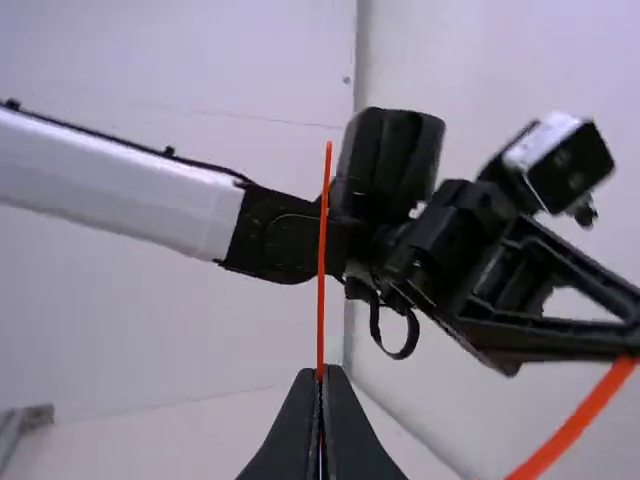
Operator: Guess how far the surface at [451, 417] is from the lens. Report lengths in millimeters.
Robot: 683 millimeters
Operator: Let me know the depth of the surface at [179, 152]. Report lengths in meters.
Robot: 0.77 meters
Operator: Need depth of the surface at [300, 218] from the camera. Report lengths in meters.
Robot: 0.24 meters
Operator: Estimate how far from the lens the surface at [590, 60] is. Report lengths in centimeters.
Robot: 48 centimeters
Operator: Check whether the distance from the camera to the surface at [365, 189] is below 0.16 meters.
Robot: nope
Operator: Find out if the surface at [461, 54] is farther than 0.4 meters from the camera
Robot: yep
